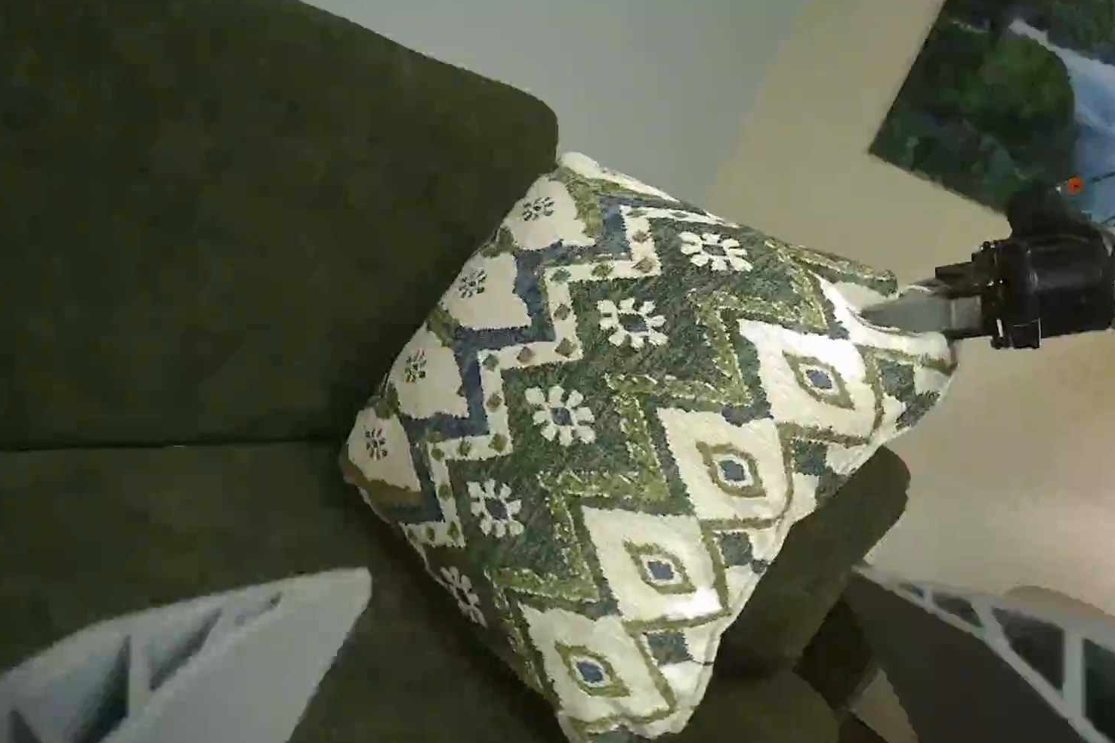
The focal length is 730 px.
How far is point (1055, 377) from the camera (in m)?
1.430
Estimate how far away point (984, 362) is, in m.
1.522
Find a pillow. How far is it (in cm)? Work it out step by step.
Pixel: (639, 386)
Endpoints: (473, 625), (773, 239)
Size in the image = √((773 - 473)² + (625 - 239)²) = 489 px
Real size ≈ 37.5 cm
Distance = focal length × real size / size in the image = 730 × 37.5 / 489 = 56.0 cm
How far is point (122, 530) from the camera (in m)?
0.527
